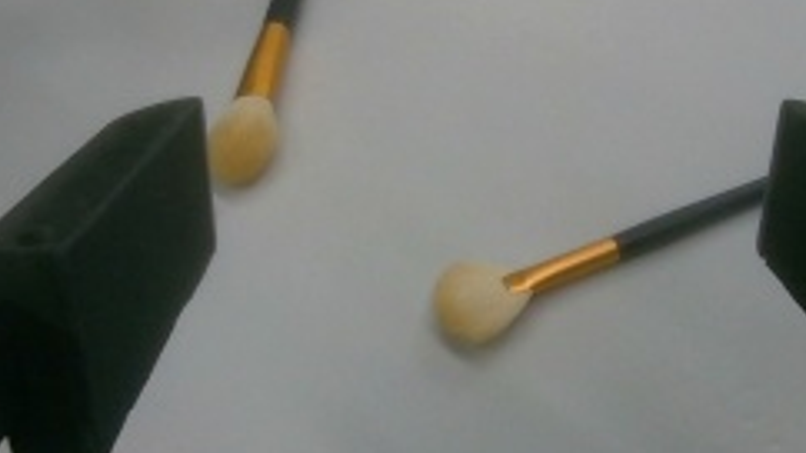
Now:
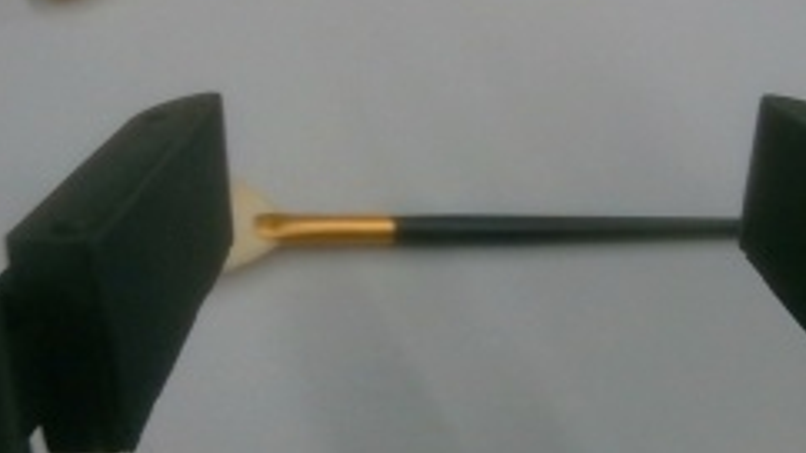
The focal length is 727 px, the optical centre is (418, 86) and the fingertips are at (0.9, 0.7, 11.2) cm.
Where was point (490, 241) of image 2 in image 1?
[693, 230]
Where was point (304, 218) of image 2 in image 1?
[539, 267]
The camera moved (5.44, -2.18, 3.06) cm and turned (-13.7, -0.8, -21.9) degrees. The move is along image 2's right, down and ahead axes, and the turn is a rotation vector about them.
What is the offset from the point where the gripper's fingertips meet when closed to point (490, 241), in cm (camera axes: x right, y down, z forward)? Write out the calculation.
Same point in image 1: (693, 230)
Lens distortion: small
Without the rotation = (693, 230) rotated by (13.7, 0.8, 21.9) degrees = (656, 150)
Disparity in x = 656 - 490 = 166 px
Pixels from centre = 656 - 418 = 238 px
Depth = (focal length · move right - pixels from centre · move ahead) / disparity = (727 · 5.44 - 238 · 3.06) / 166 = (3954.88 - 728.28) / 166 = 3226.6 / 166 = 19.4 cm
Right of the camera = (x - centre x) · depth / focal length = (490 - 418) · 19.4 / 727 = 1.9 cm
Down from the camera = (y - centre y) · depth / focal length = (241 - 86) · 19.4 / 727 = 4.1 cm
From the fingertips = (right, down, depth) - fingertips = (1.9, 4.1, 19.4) - (0.9, 0.7, 11.2) = (1.0, 3.4, 8.2) cm
Between the fingers? no
